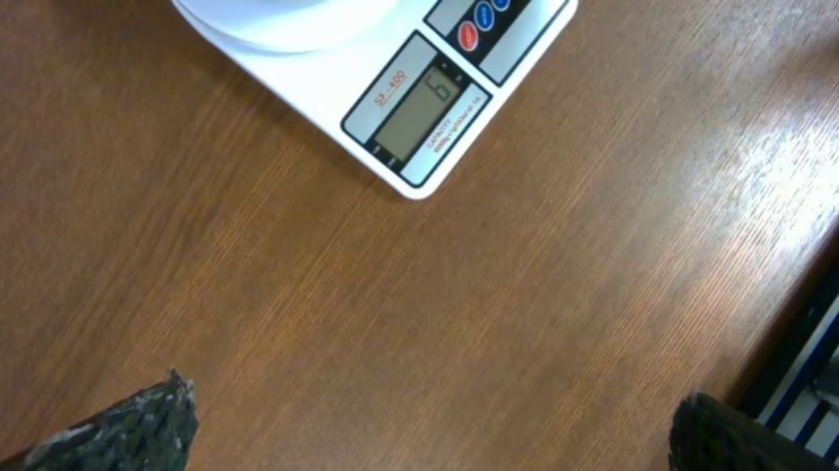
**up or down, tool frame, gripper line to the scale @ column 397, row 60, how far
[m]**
You need 0.03 m up.

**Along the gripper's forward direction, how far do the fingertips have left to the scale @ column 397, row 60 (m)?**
0.22 m ahead.

